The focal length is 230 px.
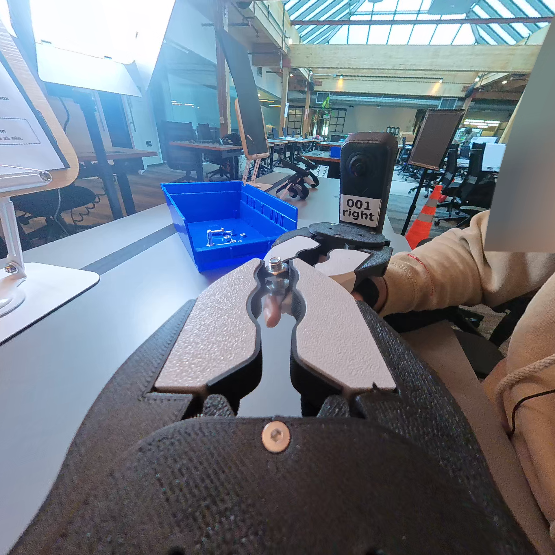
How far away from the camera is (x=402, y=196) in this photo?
4285mm

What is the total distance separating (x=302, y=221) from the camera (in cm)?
71.6

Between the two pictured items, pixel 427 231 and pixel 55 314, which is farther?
pixel 427 231

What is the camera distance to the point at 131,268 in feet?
1.390

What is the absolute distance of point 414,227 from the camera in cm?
201.6

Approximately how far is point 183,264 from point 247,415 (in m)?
0.313

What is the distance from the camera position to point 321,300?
0.095 metres

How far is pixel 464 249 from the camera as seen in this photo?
0.337 meters

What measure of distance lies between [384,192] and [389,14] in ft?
24.605

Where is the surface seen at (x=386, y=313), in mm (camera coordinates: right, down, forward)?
(147, 49, 315)

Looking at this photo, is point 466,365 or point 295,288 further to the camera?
point 466,365

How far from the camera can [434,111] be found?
4.736ft

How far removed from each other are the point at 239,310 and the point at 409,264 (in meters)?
0.307

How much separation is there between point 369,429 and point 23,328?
1.339ft

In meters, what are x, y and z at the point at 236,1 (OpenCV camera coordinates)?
(-0.715, -4.822, 4.070)

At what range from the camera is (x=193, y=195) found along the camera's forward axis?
1.978 ft

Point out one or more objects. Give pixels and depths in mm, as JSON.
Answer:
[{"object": "blue bin", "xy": [270, 210], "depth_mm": 540}, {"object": "beige sleeve", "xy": [435, 279], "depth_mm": 320}, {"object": "white sign stand", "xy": [45, 285], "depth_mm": 356}, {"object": "nut", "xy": [276, 271], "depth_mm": 132}]

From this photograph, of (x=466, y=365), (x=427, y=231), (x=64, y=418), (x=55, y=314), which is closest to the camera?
(x=64, y=418)
